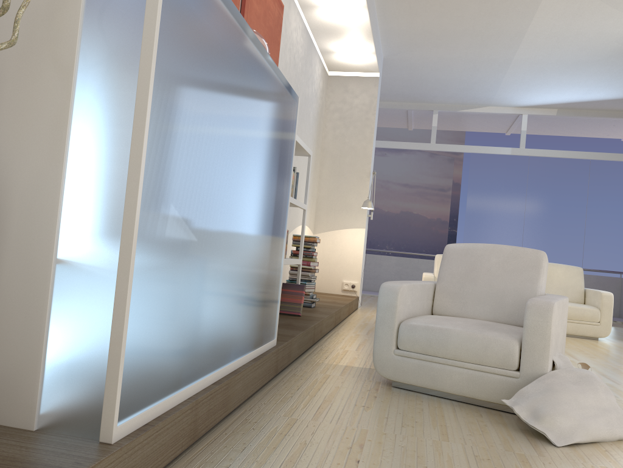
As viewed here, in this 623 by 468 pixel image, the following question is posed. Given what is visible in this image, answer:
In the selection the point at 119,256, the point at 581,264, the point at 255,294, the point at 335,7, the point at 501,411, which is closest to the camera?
the point at 119,256

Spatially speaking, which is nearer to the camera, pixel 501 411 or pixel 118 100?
pixel 118 100

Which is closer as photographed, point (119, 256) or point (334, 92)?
point (119, 256)

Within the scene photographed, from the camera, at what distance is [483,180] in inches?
378

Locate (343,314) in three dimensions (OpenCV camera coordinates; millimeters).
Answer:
(339, 849, 5724)

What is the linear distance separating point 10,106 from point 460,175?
55.5 ft

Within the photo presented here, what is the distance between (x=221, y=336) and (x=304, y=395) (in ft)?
2.39

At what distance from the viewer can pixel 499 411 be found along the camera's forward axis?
8.79 feet

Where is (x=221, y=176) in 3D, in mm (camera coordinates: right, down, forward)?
(-328, -209, 1961)

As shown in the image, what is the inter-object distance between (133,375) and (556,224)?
363 inches

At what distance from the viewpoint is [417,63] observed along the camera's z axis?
7.86m

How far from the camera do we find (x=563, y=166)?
936cm

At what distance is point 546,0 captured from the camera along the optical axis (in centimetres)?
571

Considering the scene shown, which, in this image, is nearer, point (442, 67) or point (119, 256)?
point (119, 256)

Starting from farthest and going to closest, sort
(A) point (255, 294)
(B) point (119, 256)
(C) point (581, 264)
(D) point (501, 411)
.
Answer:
(C) point (581, 264), (D) point (501, 411), (A) point (255, 294), (B) point (119, 256)

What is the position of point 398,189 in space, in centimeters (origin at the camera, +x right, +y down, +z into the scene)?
(252, -129, 1560)

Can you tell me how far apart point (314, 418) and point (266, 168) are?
1.13 m

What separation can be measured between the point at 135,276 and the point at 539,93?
8.68 m

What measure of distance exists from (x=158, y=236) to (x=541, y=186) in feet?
29.8

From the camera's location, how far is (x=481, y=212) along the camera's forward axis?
377 inches

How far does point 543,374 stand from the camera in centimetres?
258

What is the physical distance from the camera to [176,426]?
1684 millimetres

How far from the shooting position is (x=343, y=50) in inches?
265
